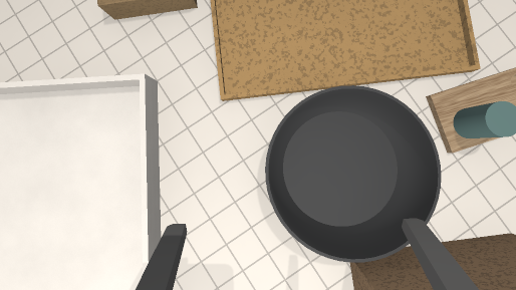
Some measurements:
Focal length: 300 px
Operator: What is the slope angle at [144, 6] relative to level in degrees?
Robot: ~90°
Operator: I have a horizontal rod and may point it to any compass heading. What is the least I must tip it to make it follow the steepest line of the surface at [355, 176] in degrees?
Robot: ~0°
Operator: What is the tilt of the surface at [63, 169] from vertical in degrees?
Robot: ~90°
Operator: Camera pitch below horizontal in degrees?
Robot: ~88°
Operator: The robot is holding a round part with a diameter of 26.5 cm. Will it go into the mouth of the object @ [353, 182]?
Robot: nope
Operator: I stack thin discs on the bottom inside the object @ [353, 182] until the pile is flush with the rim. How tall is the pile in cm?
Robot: ~4.1 cm
